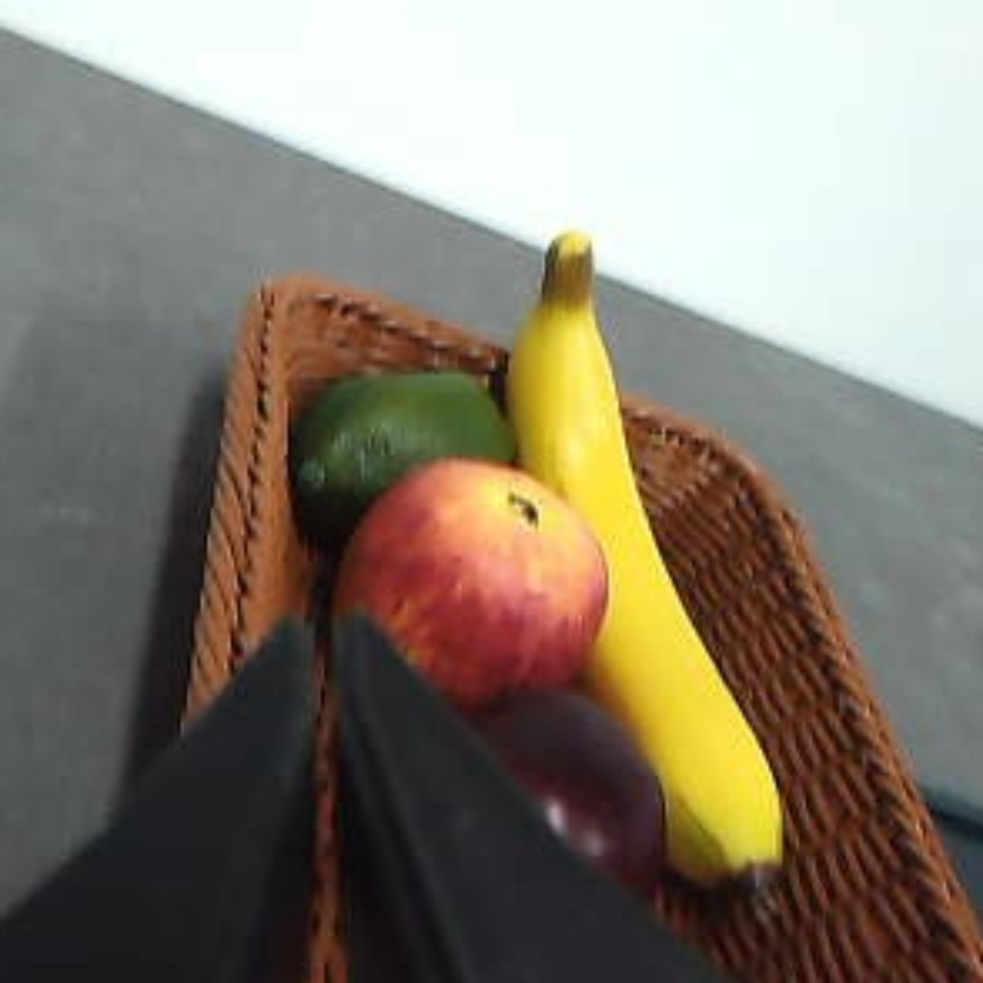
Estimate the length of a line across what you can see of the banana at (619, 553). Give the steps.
Real span ≈ 17.8 cm
Endpoints: (535, 307), (731, 880)
Span in the image = √((731 − 535)² + (880 − 307)²) = 606 px
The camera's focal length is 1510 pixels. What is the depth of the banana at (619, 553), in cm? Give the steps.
Distance = focal length × real span / span in the image = 1510 × 17.8 / 606 = 44.4 cm
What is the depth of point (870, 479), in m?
0.730
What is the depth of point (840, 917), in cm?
37.3
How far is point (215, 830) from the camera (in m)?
0.088
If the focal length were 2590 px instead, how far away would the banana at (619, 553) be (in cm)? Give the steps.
Distance = focal length × real span / span in the image = 2590 × 17.8 / 606 = 76.1 cm
